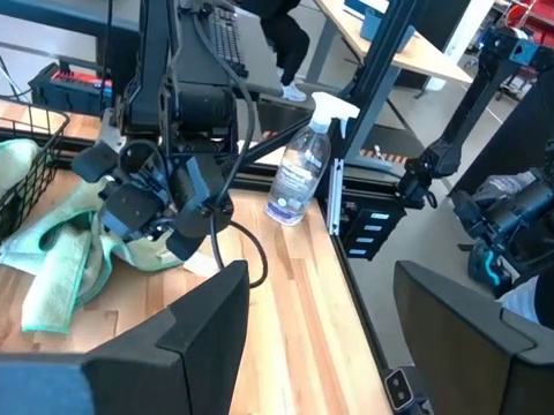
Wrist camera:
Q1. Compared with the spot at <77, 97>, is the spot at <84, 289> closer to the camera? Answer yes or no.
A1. Yes.

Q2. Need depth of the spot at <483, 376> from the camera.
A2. 6.5 centimeters.

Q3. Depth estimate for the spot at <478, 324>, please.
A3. 6.7 centimeters.

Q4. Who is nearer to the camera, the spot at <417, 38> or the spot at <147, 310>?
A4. The spot at <147, 310>.

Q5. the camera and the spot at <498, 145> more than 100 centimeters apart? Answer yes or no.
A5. Yes.

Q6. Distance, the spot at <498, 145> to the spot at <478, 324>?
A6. 285.9 centimeters.

